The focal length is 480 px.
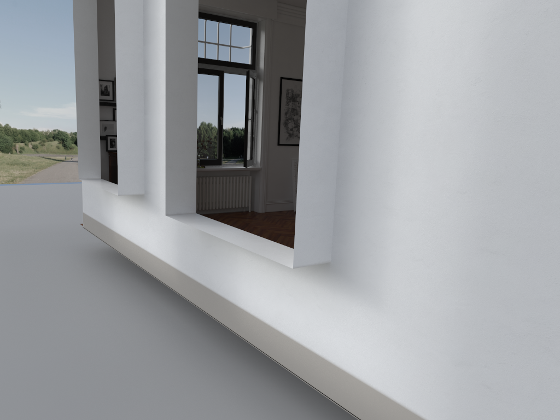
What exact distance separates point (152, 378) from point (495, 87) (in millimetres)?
3356

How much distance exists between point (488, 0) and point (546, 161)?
741 millimetres

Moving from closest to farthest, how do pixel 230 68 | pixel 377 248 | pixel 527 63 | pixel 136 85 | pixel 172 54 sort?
pixel 527 63
pixel 377 248
pixel 172 54
pixel 136 85
pixel 230 68

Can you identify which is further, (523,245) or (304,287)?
(304,287)

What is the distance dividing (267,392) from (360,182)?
203 centimetres

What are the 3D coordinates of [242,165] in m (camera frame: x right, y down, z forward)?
(-0.74, -1.09, 9.60)

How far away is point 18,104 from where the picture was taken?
32.2 feet

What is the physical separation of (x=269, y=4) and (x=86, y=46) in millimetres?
3797

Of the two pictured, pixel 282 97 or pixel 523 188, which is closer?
pixel 523 188

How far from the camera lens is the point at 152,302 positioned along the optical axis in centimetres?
571

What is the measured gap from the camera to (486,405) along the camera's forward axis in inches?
87.7

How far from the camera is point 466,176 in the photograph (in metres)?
2.22

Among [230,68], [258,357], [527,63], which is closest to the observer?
[527,63]

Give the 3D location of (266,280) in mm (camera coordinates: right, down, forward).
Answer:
(-100, 445, 3616)

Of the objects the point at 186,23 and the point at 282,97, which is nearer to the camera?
the point at 186,23

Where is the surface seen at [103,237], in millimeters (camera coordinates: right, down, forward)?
(-2502, 234, 6879)

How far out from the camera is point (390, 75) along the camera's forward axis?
2.53 metres

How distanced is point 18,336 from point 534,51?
4.83 meters

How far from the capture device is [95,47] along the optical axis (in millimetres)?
6424

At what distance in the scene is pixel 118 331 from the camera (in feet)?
16.0

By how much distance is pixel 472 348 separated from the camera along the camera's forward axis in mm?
2268

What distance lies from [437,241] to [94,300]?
4.52m

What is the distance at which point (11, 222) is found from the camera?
9.63m
